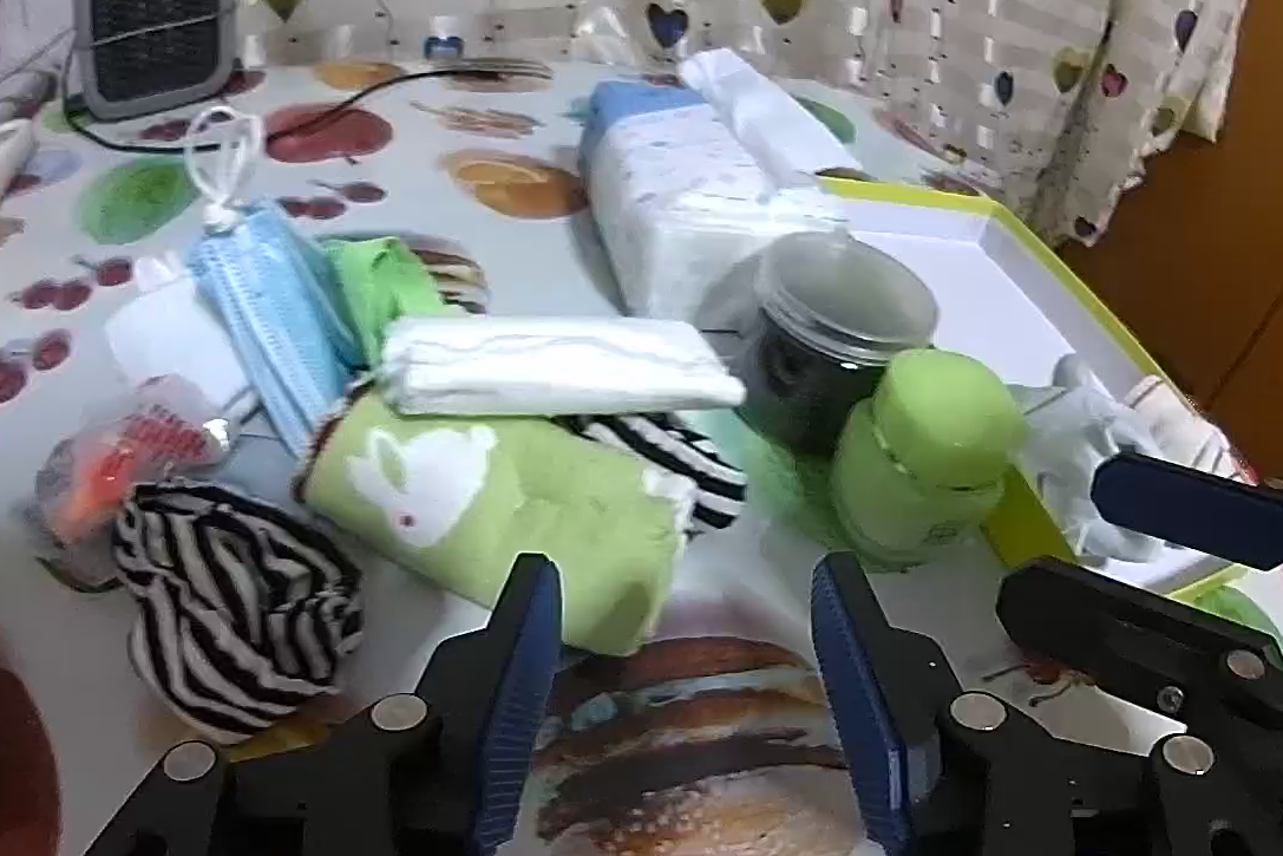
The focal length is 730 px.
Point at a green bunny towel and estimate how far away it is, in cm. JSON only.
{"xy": [444, 496], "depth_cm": 19.3}
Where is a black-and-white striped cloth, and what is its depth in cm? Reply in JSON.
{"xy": [247, 623], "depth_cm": 14.3}
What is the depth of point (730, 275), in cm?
29.4
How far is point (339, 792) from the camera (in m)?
0.061
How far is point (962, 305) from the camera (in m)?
0.388
